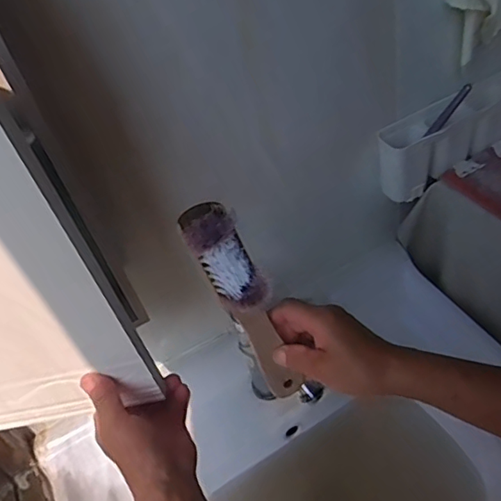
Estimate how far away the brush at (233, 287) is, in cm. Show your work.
Edges: (195, 204), (294, 392)
Physical span parallel to the image plane ≈ 17.7 cm
Apparent span = sqrt((294 - 195)^2 + (392 - 204)^2) = 212 px
Focal length ≈ 510 px
Depth = focal length * physical span / apparent span = 510 * 17.7 / 212 = 42.6 cm
